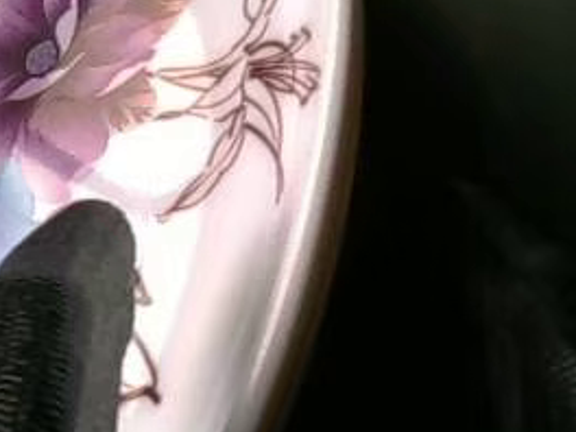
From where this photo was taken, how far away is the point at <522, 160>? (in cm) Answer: approximately 11.1 cm
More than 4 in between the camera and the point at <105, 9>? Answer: yep
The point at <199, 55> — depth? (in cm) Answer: approximately 12.9 cm
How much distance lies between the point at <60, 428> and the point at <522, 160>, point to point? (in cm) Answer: approximately 6.9 cm
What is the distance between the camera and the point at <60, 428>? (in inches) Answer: approximately 2.5 in
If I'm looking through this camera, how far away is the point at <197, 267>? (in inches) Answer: approximately 4.7 in
